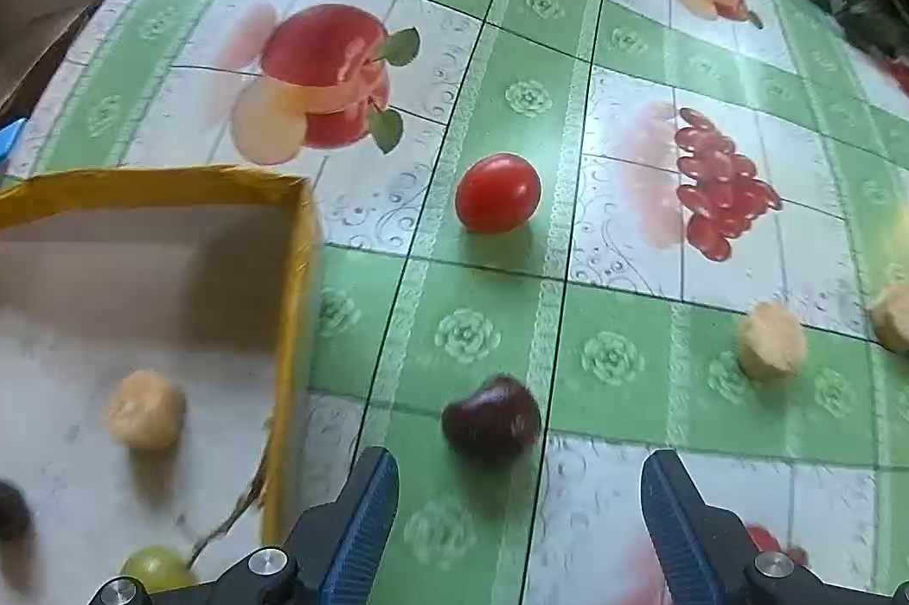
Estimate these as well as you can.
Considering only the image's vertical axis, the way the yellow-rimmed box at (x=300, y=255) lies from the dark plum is up.
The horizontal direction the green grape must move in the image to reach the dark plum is right.
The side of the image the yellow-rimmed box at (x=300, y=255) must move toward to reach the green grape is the left.
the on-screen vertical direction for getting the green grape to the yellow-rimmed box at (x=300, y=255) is up
